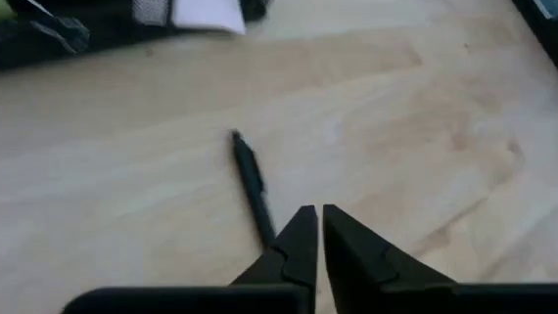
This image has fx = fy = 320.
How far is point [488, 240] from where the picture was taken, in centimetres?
26.6 centimetres.
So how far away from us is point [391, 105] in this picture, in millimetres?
278 millimetres.
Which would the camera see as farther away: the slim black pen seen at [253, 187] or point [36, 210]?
The slim black pen seen at [253, 187].
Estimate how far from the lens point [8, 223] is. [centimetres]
14.5 centimetres.
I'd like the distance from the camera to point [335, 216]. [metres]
0.093 metres.
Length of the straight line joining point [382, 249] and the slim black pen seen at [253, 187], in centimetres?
12.8 centimetres.
